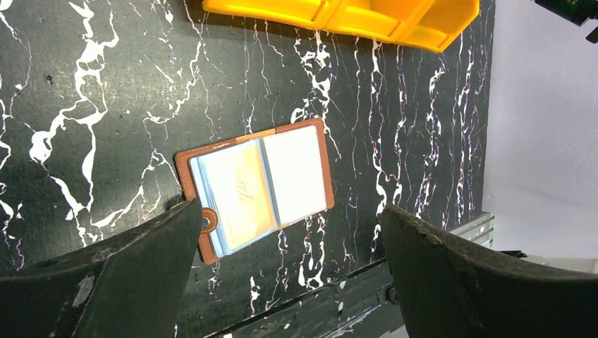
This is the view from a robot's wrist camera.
From the wrist camera view, is the tan credit card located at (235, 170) on the gripper's left side?
yes
How distant is the card holder located at (289, 151) from the gripper fingertips? Reply in plain English.
Close to 16.2 centimetres.
Give me the range from the camera to the tan credit card. Reply in plain English.
I'd estimate 27.6 centimetres.
